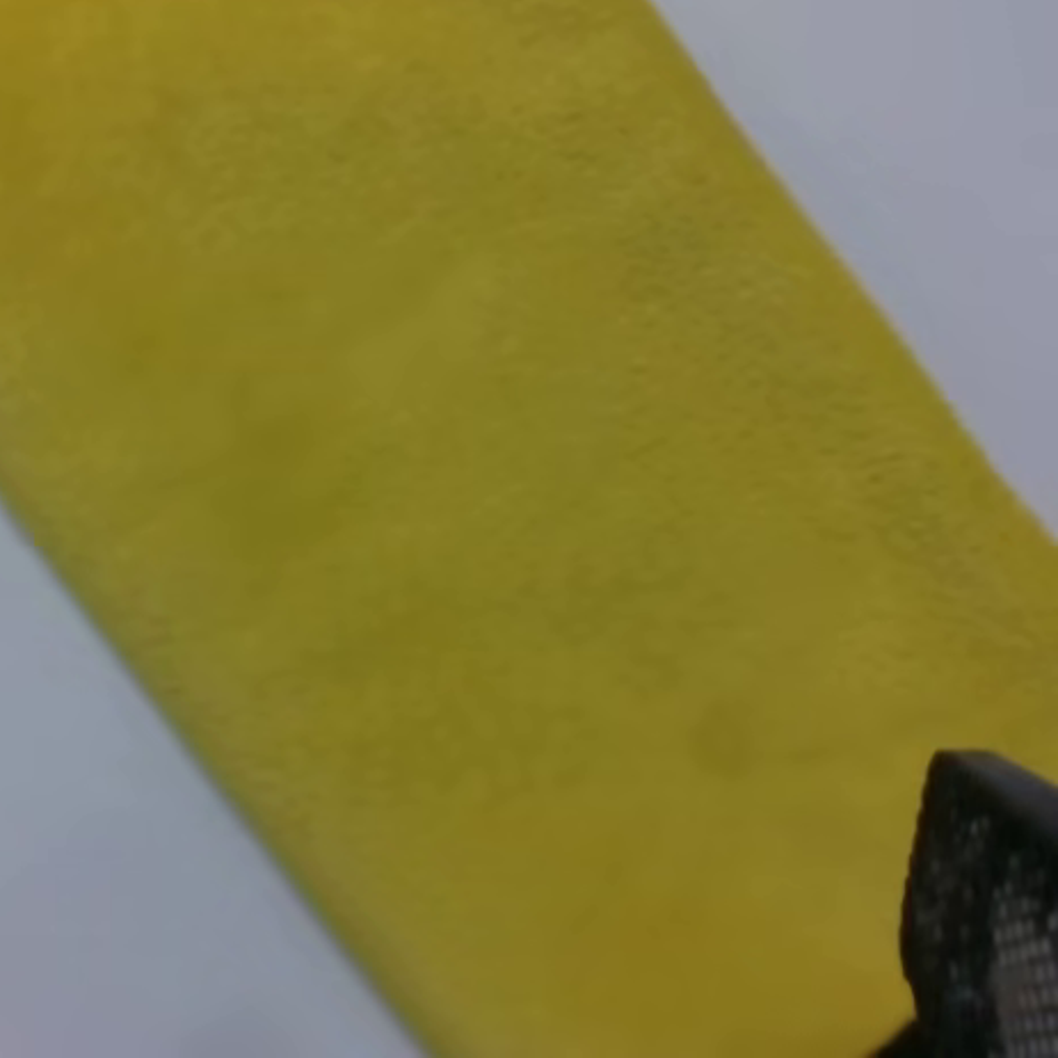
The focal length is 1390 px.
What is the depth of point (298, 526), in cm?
24.6
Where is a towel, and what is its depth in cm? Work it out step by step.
Location: (396, 467)
Edges: (96, 620), (742, 137)
Span in pixels = sqrt((742 - 96)**2 + (620 - 137)**2) = 807 px
Real span ~ 14.4 cm
Distance from the camera = focal length * real span / span in pixels = 1390 * 14.4 / 807 = 24.8 cm
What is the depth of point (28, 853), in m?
0.25
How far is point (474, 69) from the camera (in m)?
0.25
